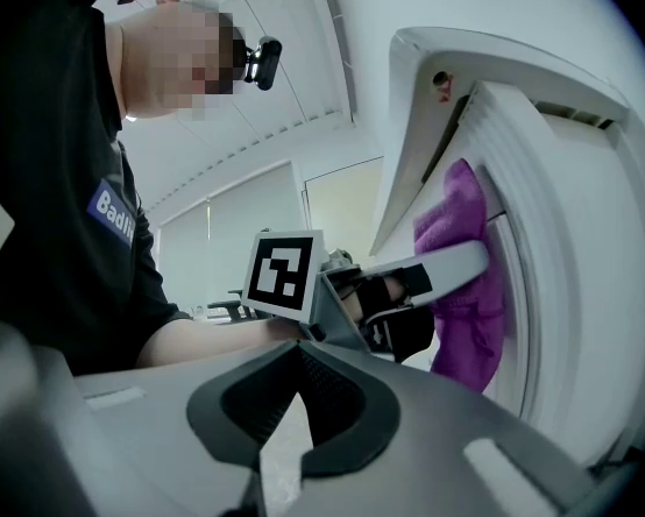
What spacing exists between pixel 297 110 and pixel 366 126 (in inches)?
37.69

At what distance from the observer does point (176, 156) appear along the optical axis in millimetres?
1960

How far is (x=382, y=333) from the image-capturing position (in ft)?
0.428

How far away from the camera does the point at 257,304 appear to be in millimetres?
125

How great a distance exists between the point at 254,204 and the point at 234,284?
129.7 cm

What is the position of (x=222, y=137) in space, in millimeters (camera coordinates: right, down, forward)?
(-1416, -1769, 2011)

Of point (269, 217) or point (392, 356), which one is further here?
point (269, 217)

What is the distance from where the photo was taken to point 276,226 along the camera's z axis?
2438 millimetres

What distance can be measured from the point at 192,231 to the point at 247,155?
68.98 inches

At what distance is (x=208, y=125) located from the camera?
1.717 metres

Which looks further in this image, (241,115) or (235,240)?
(235,240)

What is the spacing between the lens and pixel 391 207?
33.2 centimetres

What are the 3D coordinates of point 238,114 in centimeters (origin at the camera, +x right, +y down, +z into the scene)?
(-106.0, -188.9, 174.2)

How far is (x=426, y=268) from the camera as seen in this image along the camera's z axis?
11.1 centimetres

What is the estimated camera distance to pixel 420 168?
7.99 inches

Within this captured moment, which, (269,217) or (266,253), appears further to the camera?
(269,217)

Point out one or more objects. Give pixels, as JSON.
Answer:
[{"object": "cloth", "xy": [470, 309]}]

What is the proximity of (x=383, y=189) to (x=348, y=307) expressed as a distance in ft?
0.856
